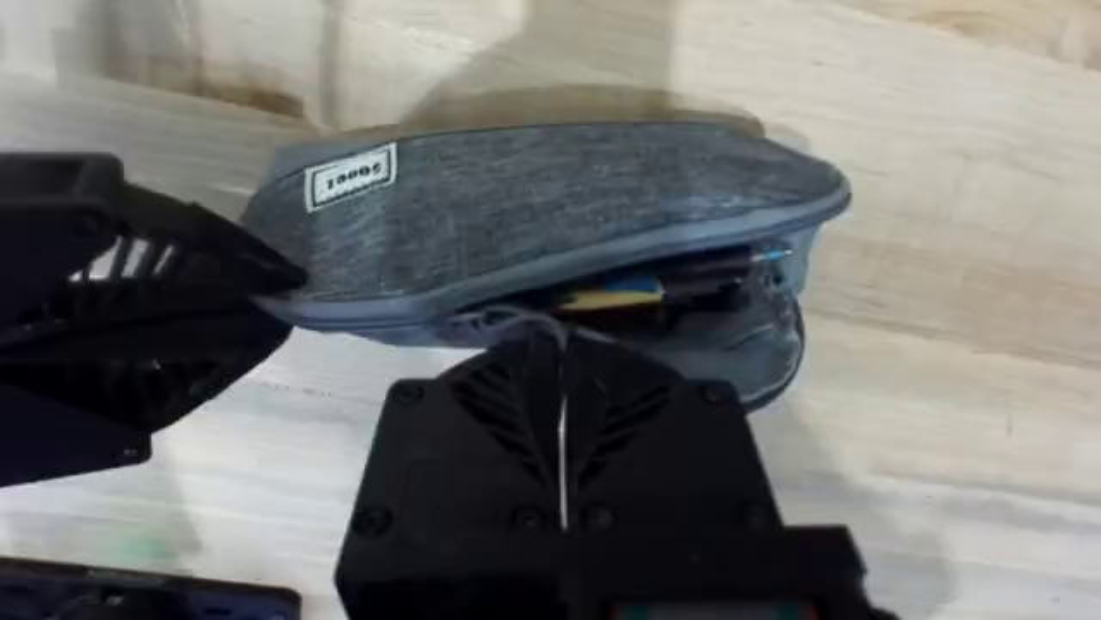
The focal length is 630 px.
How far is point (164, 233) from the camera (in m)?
0.171
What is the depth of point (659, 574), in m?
0.095
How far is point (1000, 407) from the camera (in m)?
0.348
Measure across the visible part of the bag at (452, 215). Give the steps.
Real span ≈ 22.6 cm
Edge pixels: (263, 182), (803, 278)
Span in pixels = √((803 − 263)² + (278 − 182)²) = 548 px
